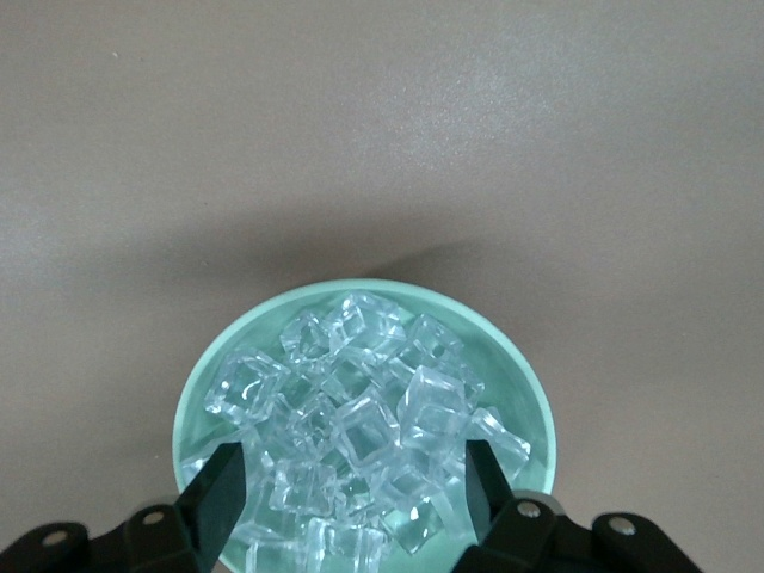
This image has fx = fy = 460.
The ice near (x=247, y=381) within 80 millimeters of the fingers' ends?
Yes.

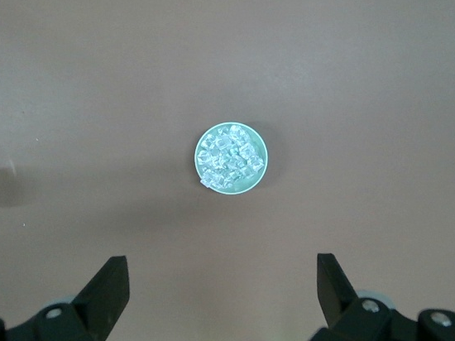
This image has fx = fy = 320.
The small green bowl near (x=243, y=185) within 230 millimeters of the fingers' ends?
No.

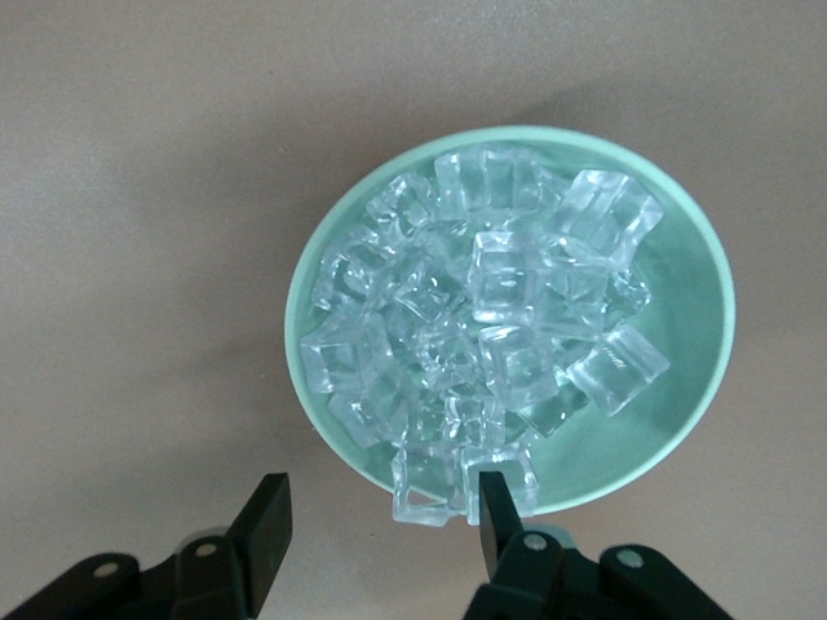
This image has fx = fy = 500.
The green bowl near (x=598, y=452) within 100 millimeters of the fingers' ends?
Yes.

